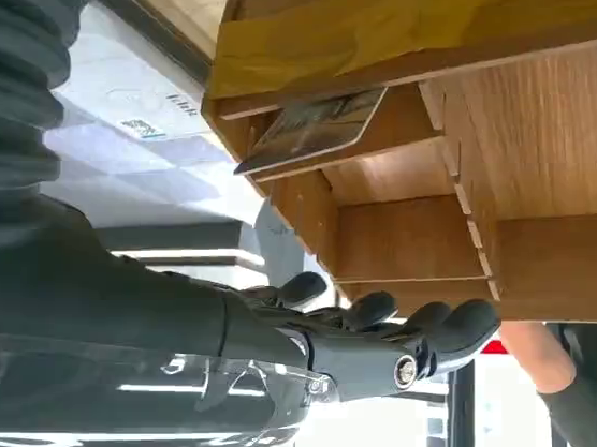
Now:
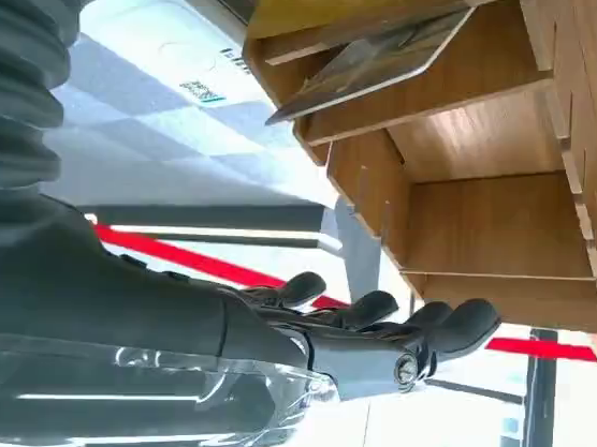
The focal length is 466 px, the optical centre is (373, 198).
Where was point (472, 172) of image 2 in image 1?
[387, 197]
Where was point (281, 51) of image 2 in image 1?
[234, 110]
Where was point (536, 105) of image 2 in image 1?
[436, 145]
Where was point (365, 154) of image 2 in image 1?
[300, 186]
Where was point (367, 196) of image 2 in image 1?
[304, 220]
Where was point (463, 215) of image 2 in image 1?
[383, 232]
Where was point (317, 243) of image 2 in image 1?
[235, 260]
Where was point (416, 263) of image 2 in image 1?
[346, 273]
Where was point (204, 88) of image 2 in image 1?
[146, 126]
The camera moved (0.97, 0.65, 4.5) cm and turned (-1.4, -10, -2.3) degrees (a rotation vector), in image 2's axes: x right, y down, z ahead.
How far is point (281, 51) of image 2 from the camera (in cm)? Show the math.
In image 1: (234, 110)
Lens distortion: small
With the camera's turn undone = (234, 110) rotated by (1.4, 10, 2.3) degrees = (322, 98)
Parallax in y = 98 − 51 = 47 px
Pixels from centre = 98 − 198 = -100 px
Depth = (focal length × move down − pixels from centre × move ahead) / parallax = (466 × 0.65 − (-100) × 4.5) / 47 = (302.9 − (-450)) / 47 = 752.9 / 47 = 16.0 cm
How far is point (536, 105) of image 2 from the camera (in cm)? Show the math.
In image 1: (436, 145)
Lens distortion: small
With the camera's turn undone = (436, 145) rotated by (1.4, 10, 2.3) degrees = (524, 135)
Parallax in y = 135 − 105 = 30 px
Pixels from centre = 135 − 198 = -63 px
Depth = (focal length × move down − pixels from centre × move ahead) / parallax = (466 × 0.65 − (-63) × 4.5) / 30 = (302.9 − (-283.5)) / 30 = 586.4 / 30 = 19.5 cm
